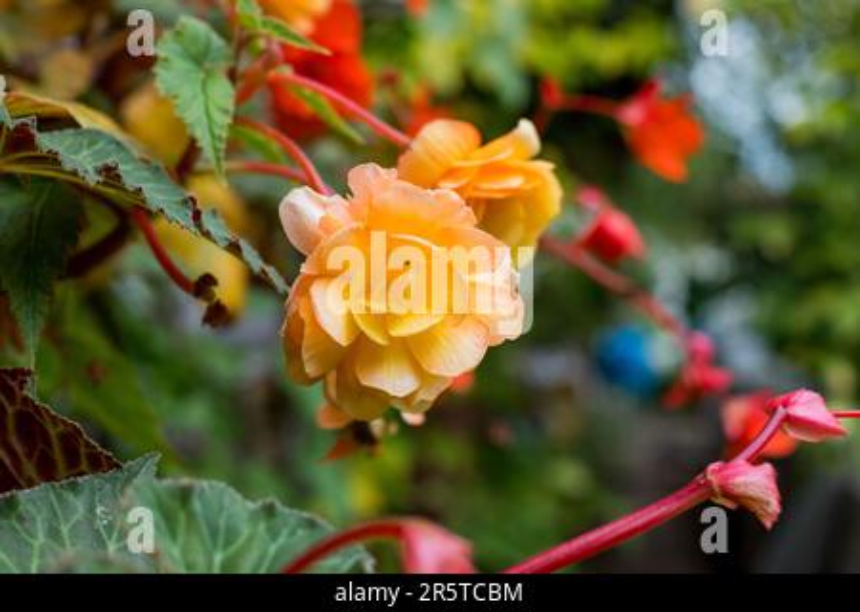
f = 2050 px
Operator: What distance is there between the orange begonia flower at (392, 295) and the pink stem at (641, 517)? No need to be exact.
Robot: The distance from the orange begonia flower at (392, 295) to the pink stem at (641, 517) is 0.10 m.
Operator: Measure the spot at (188, 215) to the spot at (341, 213), straight line. No need to be exact.
Robot: Measured in 3D, the distance from the spot at (188, 215) to the spot at (341, 213) is 0.05 m.
Operator: What's the distance from my viewpoint to the pink stem at (641, 517)? No need to be exact.
Robot: The z-distance from the camera to the pink stem at (641, 517) is 0.63 m.
Operator: depth from camera for the spot at (188, 215)
No need to be exact.
Robot: The distance from the camera to the spot at (188, 215) comes out to 0.65 m.
Operator: How far do you reckon the spot at (392, 389) is from the spot at (786, 412)? No need to be exact.
Robot: The distance from the spot at (392, 389) to the spot at (786, 412) is 0.12 m.
Operator: please estimate depth for the orange begonia flower at (392, 295)
No need to be exact.
Robot: The orange begonia flower at (392, 295) is at a depth of 0.63 m.
